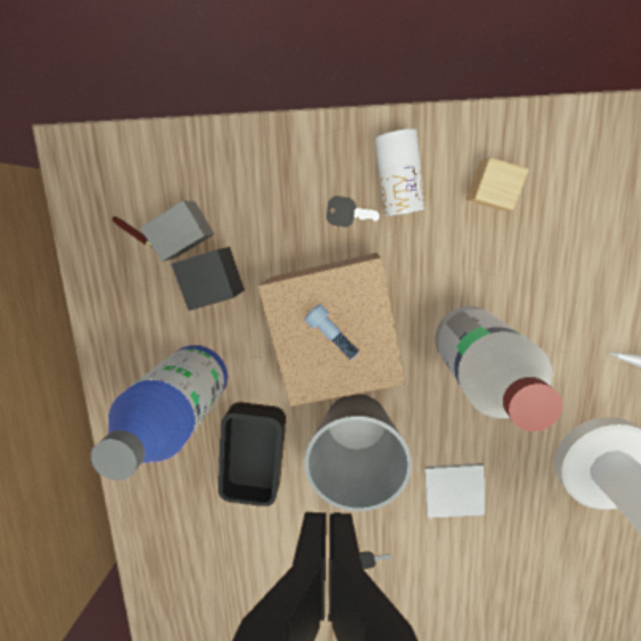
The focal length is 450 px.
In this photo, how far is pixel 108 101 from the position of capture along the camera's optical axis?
1.221 meters

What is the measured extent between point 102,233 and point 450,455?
0.398 m

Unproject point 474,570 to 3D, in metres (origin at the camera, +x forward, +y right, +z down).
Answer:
(0.476, 0.167, 0.274)

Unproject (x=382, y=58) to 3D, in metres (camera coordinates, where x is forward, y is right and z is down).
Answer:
(1.161, 0.149, -0.635)

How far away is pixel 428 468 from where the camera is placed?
449 millimetres

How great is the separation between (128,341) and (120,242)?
3.73 inches

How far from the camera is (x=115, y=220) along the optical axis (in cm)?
41.3

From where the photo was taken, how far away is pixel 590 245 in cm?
39.9

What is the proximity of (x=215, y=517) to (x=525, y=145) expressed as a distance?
46.9 cm

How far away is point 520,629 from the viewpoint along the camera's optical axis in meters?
0.489

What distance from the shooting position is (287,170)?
402 mm

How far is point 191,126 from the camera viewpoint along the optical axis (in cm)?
39.9

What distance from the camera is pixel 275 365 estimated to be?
0.440 meters

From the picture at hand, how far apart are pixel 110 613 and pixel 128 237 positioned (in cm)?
176.2
